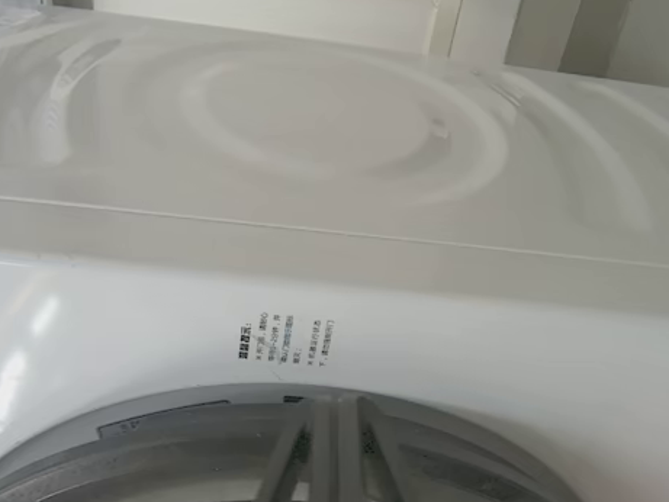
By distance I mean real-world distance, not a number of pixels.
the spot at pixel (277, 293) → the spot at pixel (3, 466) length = 192 mm
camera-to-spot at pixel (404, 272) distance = 372 mm
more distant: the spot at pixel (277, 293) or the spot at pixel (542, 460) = the spot at pixel (542, 460)
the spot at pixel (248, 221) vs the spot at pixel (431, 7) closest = the spot at pixel (248, 221)
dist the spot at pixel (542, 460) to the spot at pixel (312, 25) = 1052 mm
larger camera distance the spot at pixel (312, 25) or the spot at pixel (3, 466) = the spot at pixel (312, 25)
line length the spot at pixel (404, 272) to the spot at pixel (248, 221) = 88 mm
